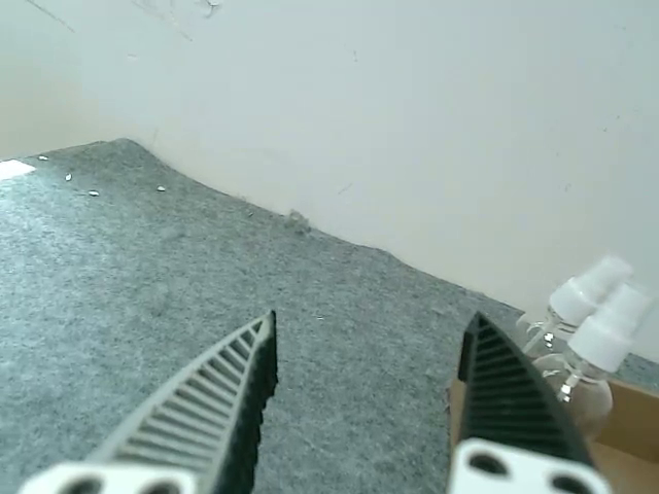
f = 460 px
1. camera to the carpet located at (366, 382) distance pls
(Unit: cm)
Close to 33.0 cm.
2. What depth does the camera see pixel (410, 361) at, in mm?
Close to 361 mm.
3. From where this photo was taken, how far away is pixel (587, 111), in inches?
Roughly 15.3 in from the viewpoint.
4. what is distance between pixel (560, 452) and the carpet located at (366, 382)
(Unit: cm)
roughly 25.9 cm
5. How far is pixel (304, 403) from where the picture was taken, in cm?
Somewhere near 30.1 cm.
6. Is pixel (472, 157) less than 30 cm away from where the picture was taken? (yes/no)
no
